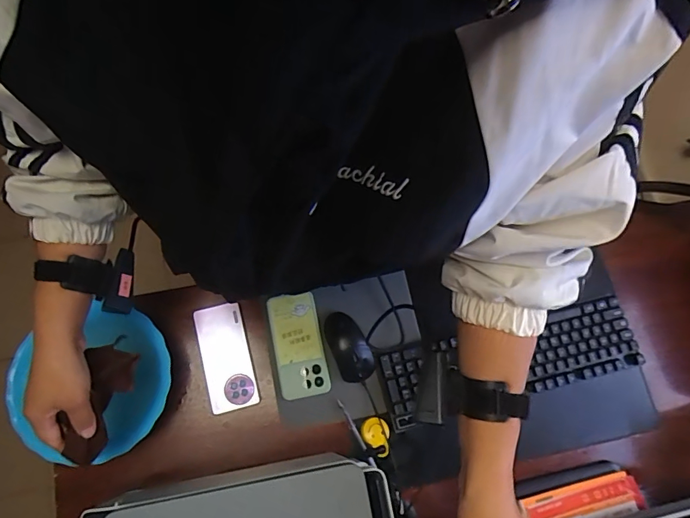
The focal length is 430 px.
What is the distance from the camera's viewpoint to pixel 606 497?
2.292 ft

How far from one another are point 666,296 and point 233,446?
0.834 metres

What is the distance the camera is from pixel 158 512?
450mm

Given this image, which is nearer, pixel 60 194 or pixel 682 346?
pixel 60 194

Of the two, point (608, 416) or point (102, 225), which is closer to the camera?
point (102, 225)

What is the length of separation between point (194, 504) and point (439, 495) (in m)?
0.377

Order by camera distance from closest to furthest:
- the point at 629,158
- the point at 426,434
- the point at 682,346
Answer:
1. the point at 629,158
2. the point at 426,434
3. the point at 682,346

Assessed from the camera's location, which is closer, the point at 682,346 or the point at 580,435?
the point at 580,435

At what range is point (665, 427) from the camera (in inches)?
30.34

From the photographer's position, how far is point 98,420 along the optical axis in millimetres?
458

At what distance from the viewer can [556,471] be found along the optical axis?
0.731 metres

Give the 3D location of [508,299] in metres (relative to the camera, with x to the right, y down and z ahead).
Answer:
(0.138, 0.034, 0.383)

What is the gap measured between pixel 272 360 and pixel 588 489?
1.736ft

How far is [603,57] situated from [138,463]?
718 mm

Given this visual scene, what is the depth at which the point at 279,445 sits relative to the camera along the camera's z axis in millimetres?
663

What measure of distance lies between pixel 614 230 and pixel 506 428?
19.5 cm

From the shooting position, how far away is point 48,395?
408 mm

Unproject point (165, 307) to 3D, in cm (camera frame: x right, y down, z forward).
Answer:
(-28.6, 7.8, 66.7)

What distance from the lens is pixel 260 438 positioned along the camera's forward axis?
66.5 centimetres

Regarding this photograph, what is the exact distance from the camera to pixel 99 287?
441 mm

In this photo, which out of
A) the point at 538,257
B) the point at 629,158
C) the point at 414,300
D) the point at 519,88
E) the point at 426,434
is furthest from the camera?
the point at 414,300

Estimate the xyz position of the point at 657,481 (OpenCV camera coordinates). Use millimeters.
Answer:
(498, 357, 745)

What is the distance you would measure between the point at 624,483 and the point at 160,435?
2.353ft
